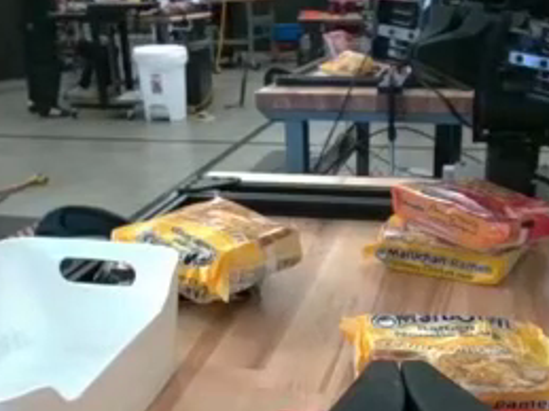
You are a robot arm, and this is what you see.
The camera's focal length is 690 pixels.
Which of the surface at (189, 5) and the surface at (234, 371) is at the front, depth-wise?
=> The surface at (234, 371).
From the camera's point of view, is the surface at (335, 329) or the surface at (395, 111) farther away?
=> The surface at (395, 111).
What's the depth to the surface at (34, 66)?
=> 5.87m.
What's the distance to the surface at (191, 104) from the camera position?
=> 6.12m.
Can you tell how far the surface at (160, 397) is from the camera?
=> 0.44m.
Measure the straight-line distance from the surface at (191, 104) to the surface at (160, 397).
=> 5.80m.
